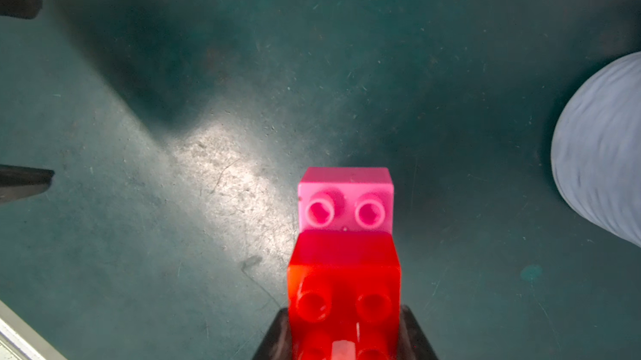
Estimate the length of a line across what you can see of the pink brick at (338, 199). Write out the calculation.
Actual size ≈ 3.0 cm
Edges: (299, 198), (393, 201)
Size in the image = √((393 - 299)² + (201 - 198)²) = 94 px
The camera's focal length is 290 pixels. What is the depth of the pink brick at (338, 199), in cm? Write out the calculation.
Distance from the camera = focal length × actual size / size in the image = 290 × 3.0 / 94 = 9.3 cm
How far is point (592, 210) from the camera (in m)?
0.147
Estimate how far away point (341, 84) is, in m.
0.170
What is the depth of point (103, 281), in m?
0.218
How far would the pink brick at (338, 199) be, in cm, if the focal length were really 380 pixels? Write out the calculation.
Distance from the camera = focal length × actual size / size in the image = 380 × 3.0 / 94 = 12.1 cm
